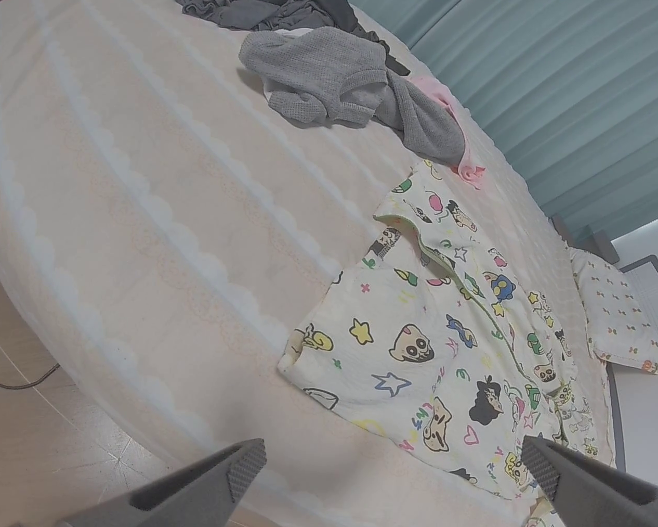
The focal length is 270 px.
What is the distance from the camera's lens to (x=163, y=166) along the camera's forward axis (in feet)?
0.646

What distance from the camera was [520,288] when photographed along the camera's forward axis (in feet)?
1.205

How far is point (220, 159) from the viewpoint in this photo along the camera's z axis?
0.746 ft

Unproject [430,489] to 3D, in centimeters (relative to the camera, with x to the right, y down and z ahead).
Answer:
(7.4, 18.3, 15.9)

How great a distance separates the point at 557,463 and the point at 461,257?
0.318m

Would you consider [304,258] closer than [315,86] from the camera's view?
Yes

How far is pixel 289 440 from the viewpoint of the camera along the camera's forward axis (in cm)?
14.8

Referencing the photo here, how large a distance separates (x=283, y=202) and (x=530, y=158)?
63.11 inches

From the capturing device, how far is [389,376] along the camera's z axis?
0.190 meters

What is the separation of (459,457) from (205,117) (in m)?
0.393

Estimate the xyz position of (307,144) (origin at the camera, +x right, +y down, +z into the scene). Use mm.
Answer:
(-28, -133, 301)

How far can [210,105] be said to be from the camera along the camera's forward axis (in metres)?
0.254

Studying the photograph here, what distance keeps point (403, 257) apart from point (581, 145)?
1589mm

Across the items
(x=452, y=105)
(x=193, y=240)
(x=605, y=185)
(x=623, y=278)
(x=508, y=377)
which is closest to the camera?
(x=193, y=240)

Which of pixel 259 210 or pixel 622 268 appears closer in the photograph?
pixel 259 210

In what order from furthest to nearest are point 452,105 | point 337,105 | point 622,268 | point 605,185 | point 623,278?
point 605,185, point 622,268, point 623,278, point 452,105, point 337,105

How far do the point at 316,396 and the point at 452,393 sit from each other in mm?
142

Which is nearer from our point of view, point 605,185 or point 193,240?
point 193,240

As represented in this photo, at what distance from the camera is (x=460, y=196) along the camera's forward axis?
467mm

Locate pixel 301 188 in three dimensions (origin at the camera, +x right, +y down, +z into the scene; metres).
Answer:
(-0.027, -0.071, 0.260)

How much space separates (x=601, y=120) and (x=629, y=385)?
1.334m

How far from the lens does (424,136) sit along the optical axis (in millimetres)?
429

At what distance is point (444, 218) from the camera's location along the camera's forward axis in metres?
0.358
